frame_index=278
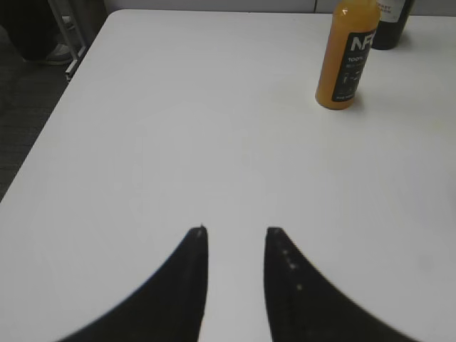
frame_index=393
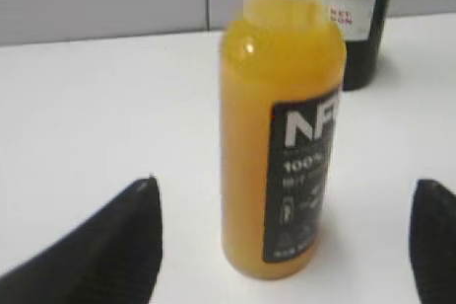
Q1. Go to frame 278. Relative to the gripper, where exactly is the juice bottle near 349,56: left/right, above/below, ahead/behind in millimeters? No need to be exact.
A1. 144 mm right; 41 mm up; 359 mm forward

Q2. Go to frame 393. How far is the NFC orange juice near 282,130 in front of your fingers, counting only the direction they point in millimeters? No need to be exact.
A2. about 81 mm

